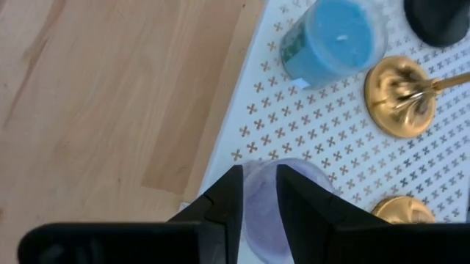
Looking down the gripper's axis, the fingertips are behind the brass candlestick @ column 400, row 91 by 8.0cm.
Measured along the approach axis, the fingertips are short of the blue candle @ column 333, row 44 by 4.9cm.
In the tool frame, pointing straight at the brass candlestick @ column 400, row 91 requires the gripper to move up.
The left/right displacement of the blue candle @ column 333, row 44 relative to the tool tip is 4.5cm right.
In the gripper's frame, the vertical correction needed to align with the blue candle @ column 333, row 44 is 5.6cm up.
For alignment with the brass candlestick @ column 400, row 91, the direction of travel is right.
